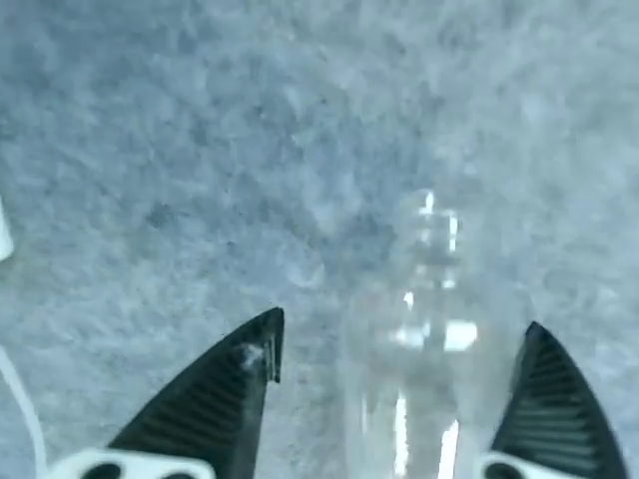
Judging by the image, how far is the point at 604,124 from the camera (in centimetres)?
10.4

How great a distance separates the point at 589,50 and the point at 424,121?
0.123 feet

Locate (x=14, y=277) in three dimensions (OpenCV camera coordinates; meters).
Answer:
(-0.091, 0.011, 0.129)

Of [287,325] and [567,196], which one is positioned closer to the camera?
[567,196]

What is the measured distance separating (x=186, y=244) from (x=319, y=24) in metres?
0.065

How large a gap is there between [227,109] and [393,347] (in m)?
0.080

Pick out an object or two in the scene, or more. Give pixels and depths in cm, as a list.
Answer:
- bottle (424,300): 12.5 cm

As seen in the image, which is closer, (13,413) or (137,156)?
(137,156)

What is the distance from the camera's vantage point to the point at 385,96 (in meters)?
0.103

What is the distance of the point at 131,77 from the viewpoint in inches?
4.11

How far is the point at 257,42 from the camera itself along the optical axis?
0.100 meters

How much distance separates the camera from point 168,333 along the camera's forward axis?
0.443ft

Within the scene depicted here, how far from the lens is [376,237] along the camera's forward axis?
0.386 ft

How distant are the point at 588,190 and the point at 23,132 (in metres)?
0.139

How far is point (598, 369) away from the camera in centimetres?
13.2

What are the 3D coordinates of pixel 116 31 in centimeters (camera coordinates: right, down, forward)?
(-4.8, -4.6, 10.0)

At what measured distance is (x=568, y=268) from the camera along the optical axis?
0.388 feet
